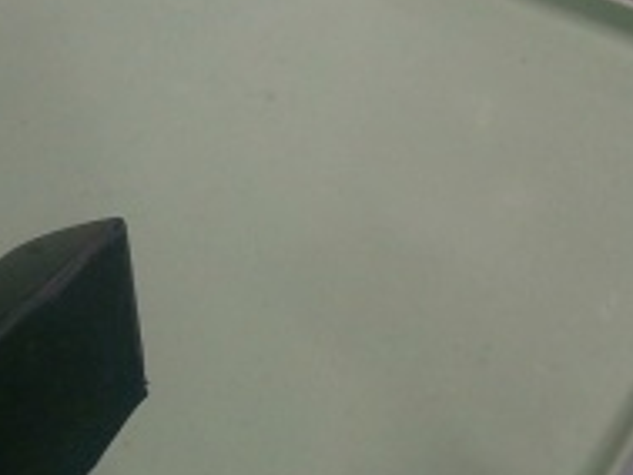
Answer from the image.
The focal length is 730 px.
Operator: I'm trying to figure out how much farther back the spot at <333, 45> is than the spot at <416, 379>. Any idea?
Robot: The spot at <333, 45> sits 73 mm further back.
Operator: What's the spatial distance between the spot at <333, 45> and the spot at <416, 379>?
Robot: Best guess: 135 mm.
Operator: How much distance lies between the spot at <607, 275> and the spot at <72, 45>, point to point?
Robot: About 236 mm.
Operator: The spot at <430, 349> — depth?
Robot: Its depth is about 203 mm.
